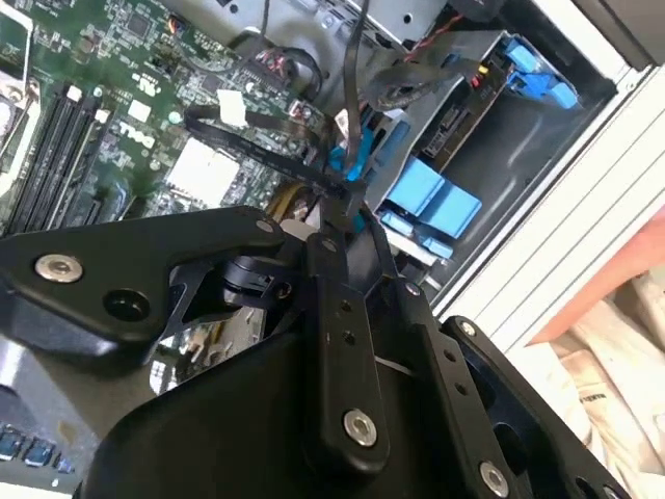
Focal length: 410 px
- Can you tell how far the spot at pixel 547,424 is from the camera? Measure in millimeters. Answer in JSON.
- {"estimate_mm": 89}
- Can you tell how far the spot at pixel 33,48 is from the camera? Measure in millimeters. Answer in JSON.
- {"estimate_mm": 277}
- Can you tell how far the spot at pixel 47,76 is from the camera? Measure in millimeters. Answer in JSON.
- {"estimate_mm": 285}
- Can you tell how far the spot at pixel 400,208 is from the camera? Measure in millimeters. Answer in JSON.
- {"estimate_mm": 234}
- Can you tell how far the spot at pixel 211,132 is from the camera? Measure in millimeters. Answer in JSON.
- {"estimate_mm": 189}
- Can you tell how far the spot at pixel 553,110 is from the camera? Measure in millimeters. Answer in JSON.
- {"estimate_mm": 246}
